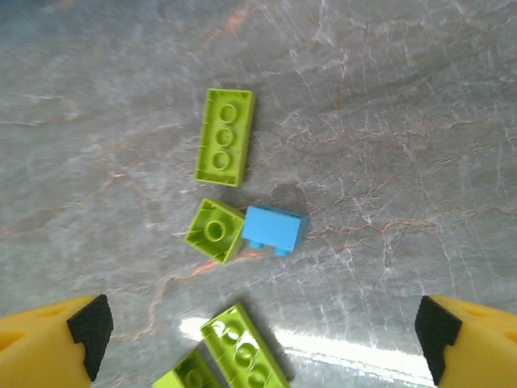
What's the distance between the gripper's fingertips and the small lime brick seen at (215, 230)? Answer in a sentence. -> Distance from the claw tips to the small lime brick seen at (215, 230) is estimated at 120 mm.
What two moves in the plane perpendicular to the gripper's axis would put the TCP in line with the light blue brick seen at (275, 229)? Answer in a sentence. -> To center the light blue brick seen at (275, 229) on the tool axis, the gripper moves 7 mm right and 26 mm down.
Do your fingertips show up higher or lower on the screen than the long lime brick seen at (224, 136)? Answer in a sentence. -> The fingertips are lower in the image.
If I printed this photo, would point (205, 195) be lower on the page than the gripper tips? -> No.
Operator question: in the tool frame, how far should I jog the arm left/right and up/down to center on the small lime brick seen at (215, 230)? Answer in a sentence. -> To center the small lime brick seen at (215, 230) on the tool axis, the gripper moves 31 mm left and 42 mm down.
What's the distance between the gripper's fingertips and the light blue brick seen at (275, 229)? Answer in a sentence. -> Distance from the claw tips to the light blue brick seen at (275, 229) is estimated at 89 mm.
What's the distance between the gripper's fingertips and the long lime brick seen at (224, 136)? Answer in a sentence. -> Distance from the claw tips to the long lime brick seen at (224, 136) is estimated at 146 mm.
